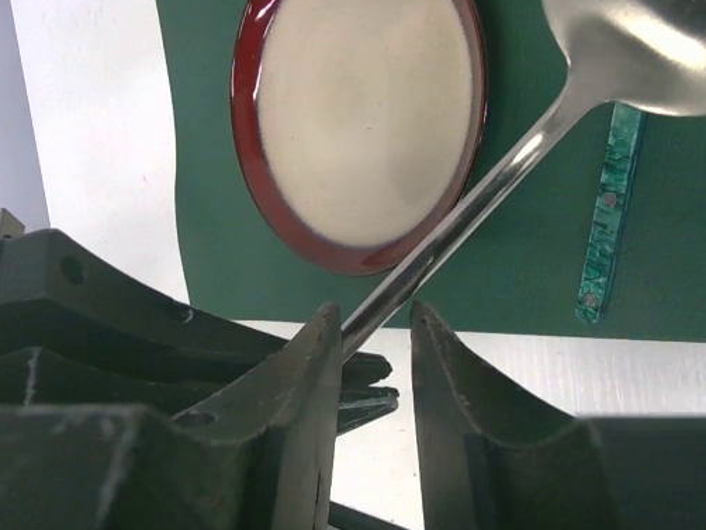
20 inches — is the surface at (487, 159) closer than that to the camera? Yes
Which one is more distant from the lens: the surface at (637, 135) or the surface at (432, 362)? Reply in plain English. The surface at (637, 135) is further away.
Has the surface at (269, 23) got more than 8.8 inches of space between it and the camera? Yes
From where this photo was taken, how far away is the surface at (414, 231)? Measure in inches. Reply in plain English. 11.7 inches.
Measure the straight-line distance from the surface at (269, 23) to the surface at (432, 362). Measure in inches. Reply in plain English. Just about 12.3 inches.
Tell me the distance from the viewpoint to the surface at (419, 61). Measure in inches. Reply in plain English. About 11.0 inches.
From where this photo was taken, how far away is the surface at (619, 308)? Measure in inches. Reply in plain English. 9.4 inches, roughly.
